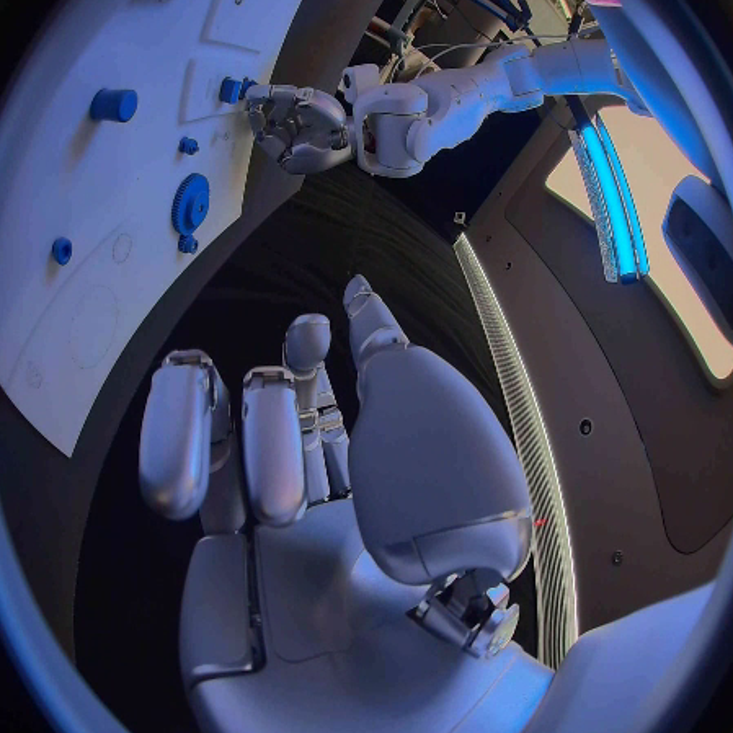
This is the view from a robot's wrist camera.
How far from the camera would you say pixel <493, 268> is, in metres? 2.024
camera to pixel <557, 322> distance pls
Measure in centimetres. 124.5
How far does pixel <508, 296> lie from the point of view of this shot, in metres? 1.755
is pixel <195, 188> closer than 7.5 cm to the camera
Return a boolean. false
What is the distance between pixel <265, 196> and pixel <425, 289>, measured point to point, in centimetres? 141.7
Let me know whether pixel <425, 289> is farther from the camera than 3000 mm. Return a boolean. false
